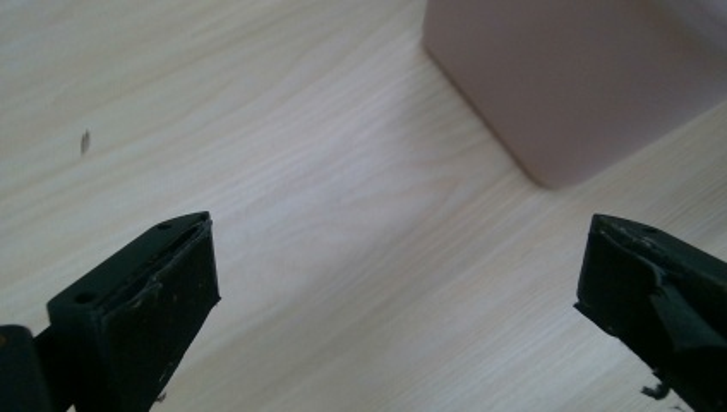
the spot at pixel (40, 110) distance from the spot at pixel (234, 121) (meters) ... 0.128
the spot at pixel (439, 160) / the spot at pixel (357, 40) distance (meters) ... 0.105
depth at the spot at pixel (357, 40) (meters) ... 0.260
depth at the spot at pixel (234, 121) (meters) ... 0.241
